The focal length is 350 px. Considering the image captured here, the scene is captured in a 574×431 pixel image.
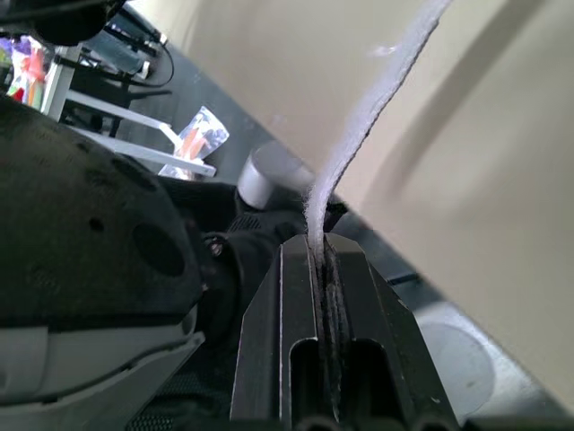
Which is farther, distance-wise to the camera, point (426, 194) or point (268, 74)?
point (268, 74)

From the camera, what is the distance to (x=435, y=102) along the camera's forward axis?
0.118 m

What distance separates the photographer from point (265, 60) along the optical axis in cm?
19.4

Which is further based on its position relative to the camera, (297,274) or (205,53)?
(205,53)

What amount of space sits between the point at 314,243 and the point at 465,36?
8.6 cm

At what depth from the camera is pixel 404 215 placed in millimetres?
118

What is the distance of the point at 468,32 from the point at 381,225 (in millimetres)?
69

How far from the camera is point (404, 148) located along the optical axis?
0.402 feet

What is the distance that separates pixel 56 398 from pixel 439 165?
14.8 centimetres

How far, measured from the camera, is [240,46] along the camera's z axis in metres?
0.216

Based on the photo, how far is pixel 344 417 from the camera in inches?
2.47

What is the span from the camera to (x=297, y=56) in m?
0.175

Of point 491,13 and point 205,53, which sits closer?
point 491,13

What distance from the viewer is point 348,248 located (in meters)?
0.085

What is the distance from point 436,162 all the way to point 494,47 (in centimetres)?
3.8

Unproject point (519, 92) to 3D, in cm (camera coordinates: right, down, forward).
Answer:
(6.8, -3.7, 10.1)

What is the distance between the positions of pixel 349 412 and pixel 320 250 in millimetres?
36

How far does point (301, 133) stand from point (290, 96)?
0.083ft

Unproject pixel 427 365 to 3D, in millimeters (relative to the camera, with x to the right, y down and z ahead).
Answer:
(24, 25, 60)

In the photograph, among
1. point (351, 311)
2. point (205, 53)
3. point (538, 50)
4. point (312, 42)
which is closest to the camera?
point (351, 311)

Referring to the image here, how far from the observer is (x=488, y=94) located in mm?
107

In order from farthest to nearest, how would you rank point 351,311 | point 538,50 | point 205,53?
point 205,53 → point 538,50 → point 351,311

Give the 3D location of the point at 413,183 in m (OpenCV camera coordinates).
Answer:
(0.042, -0.012, 0.118)
